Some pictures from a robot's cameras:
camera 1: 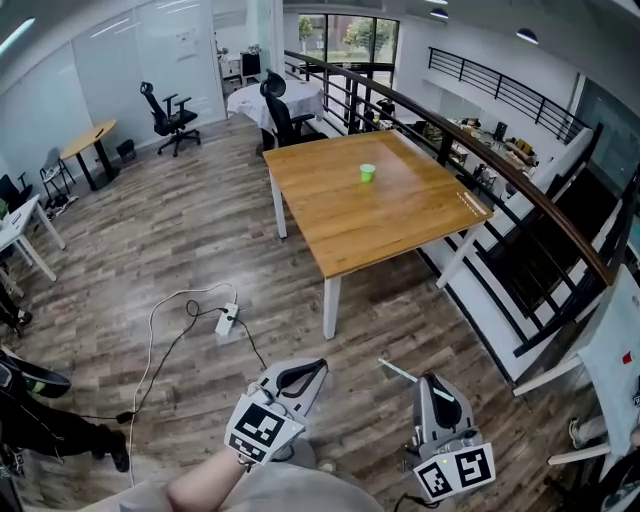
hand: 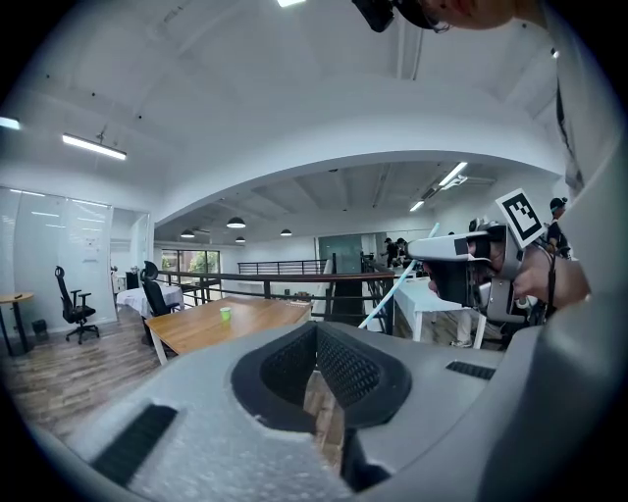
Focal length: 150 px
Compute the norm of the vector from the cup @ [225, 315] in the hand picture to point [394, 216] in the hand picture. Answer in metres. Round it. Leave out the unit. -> 7.6
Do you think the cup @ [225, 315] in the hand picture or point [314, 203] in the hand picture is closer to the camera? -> cup @ [225, 315] in the hand picture
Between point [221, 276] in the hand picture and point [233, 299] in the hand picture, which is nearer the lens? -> point [233, 299] in the hand picture
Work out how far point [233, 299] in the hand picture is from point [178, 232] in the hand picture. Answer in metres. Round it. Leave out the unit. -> 6.1
